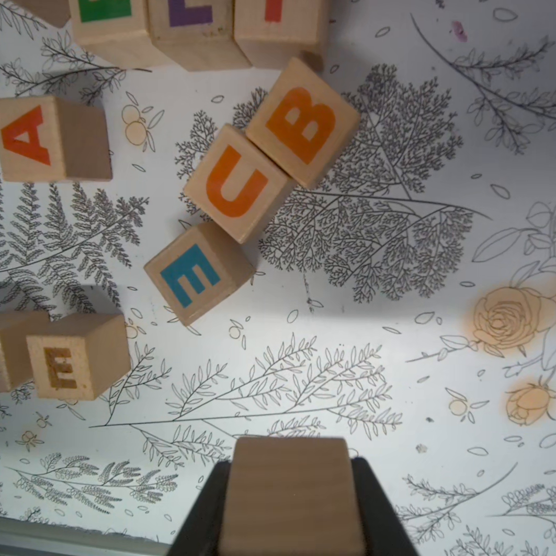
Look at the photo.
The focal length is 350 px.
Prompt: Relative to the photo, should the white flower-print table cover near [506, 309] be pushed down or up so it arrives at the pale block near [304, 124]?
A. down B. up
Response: B

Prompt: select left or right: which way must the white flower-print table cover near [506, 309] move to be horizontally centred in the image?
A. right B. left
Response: B

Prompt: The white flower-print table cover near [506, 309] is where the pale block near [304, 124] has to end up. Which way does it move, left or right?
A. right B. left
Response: A

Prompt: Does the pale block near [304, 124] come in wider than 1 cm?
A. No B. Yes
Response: B

